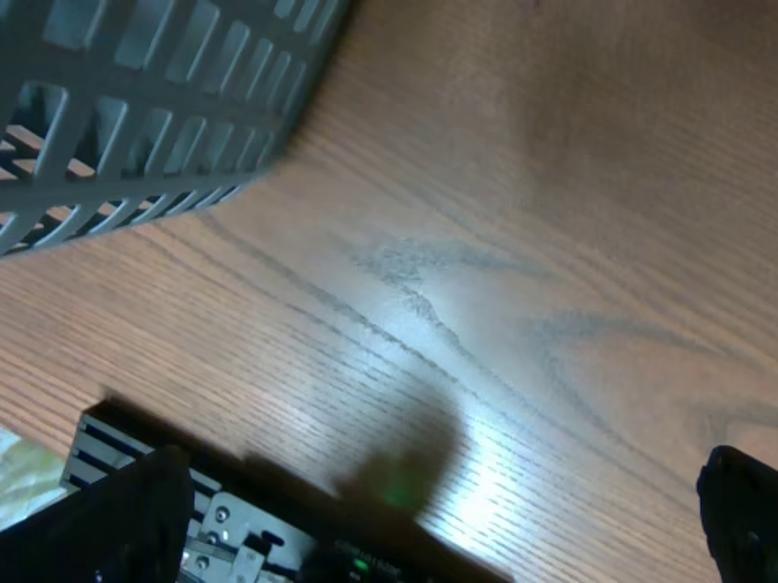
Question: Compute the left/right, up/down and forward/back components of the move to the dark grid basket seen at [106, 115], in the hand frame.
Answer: I'd say 97 mm left, 51 mm up and 90 mm forward.

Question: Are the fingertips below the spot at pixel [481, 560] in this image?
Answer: No.

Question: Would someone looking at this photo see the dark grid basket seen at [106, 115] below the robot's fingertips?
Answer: No.

